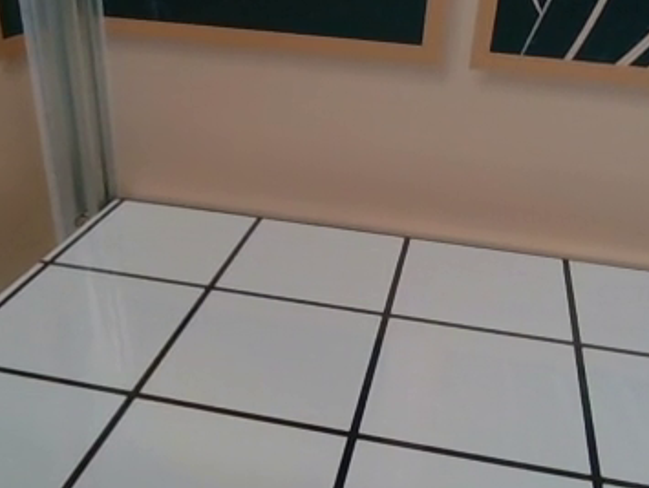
<question>Depth reading at the point at (227, 362)?</question>
<answer>344 mm</answer>
<question>Is it more than 300 mm from the camera to the point at (529, 59)? Answer yes or no.</question>
<answer>yes</answer>
<question>I want to know how far the point at (361, 30) is from the camera.</question>
<answer>468 mm</answer>
<question>Please report the distance between the lens and the point at (434, 479).</question>
<answer>279 mm</answer>
<question>Checking: how far is the point at (542, 128) from my camera right now?</question>
<answer>467 mm</answer>
<question>the depth at the point at (357, 136)?</question>
<answer>495 mm</answer>
